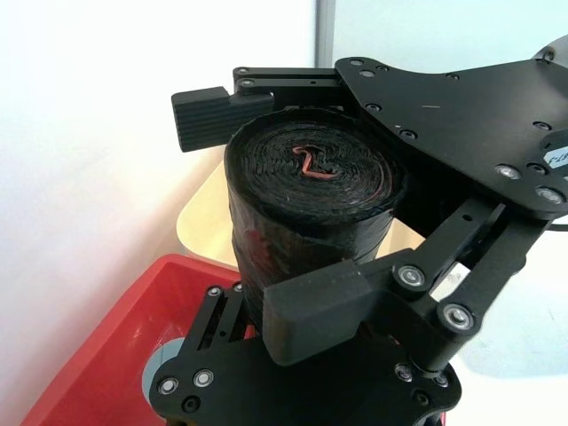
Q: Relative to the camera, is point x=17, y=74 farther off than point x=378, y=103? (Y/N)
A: Y.
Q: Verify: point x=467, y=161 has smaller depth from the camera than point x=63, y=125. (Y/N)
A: Y.
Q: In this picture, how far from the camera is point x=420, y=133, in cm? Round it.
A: 11 cm.
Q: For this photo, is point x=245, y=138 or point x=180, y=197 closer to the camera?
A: Point x=245, y=138.
